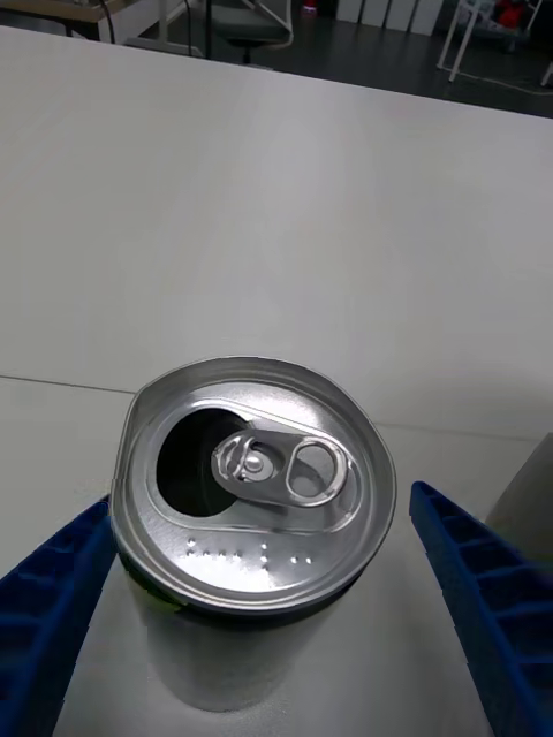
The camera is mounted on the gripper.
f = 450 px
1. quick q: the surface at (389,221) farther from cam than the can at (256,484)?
Yes
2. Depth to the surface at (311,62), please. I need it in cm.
About 351.1 centimetres.
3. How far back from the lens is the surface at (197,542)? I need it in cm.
Around 7.2 centimetres.
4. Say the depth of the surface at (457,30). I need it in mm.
4295 millimetres.
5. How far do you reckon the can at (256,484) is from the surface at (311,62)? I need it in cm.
That's roughly 421.5 centimetres.
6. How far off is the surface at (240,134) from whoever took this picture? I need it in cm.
It's 47.1 centimetres away.
